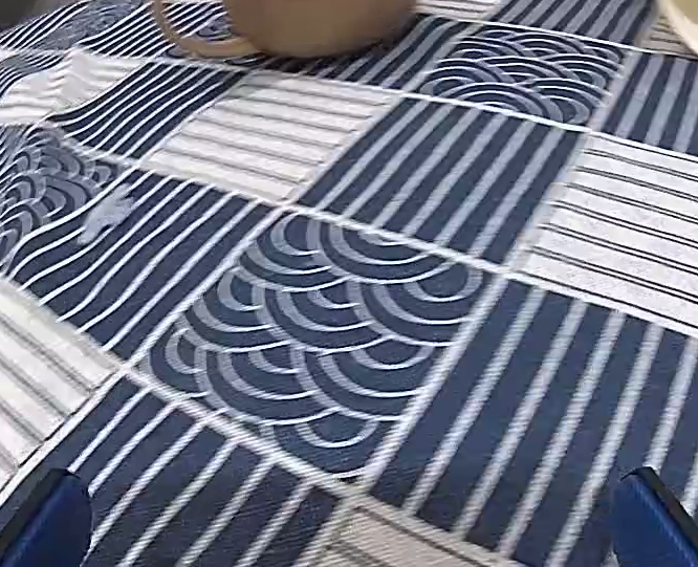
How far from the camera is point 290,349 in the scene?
0.17m

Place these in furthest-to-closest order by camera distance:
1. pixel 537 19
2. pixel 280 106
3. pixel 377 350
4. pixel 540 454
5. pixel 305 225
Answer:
1. pixel 537 19
2. pixel 280 106
3. pixel 305 225
4. pixel 377 350
5. pixel 540 454

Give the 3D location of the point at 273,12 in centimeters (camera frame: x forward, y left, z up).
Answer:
(24.9, 3.1, 11.2)

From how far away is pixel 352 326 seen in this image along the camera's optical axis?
0.17m

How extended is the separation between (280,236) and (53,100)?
0.19 meters

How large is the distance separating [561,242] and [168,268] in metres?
0.12

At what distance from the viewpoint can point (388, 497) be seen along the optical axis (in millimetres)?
132

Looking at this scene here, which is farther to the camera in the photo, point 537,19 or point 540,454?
point 537,19

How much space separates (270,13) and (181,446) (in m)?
0.18

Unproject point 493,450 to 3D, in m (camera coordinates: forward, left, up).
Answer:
(0.136, -0.031, -0.036)

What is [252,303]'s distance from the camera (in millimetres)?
179

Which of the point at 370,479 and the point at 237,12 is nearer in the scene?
the point at 370,479

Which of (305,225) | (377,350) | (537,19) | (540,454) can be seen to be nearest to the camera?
(540,454)

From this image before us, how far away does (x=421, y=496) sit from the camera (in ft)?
0.43

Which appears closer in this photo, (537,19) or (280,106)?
(280,106)

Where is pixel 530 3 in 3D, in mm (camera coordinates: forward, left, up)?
(292, -90, 139)

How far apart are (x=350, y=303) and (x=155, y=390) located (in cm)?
5.7

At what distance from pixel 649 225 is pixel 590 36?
129 mm

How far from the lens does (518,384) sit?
0.480ft

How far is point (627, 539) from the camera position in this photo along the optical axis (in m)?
0.10

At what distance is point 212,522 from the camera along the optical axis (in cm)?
13.4

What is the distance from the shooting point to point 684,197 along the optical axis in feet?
0.59

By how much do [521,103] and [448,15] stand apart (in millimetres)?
92
